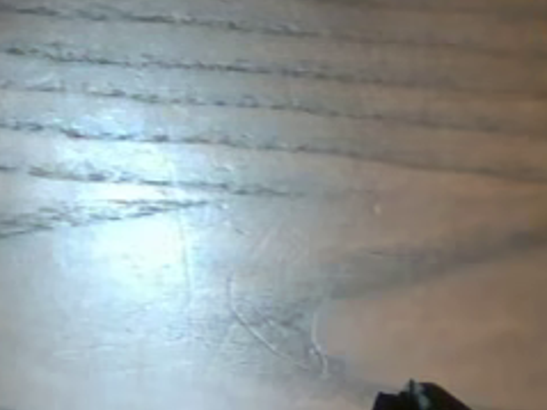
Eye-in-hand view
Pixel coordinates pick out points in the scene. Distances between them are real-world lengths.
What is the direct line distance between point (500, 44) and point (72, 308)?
10.6 centimetres
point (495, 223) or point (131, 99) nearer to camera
point (131, 99)
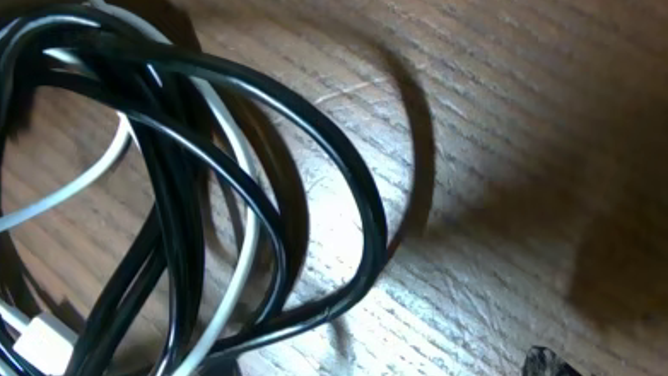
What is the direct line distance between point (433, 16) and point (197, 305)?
8.2 centimetres
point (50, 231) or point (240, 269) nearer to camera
point (240, 269)
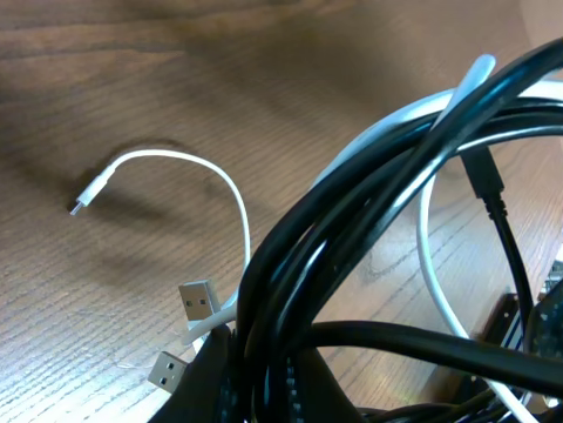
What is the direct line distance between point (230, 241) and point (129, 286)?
7.0 centimetres
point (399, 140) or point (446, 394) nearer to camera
point (399, 140)
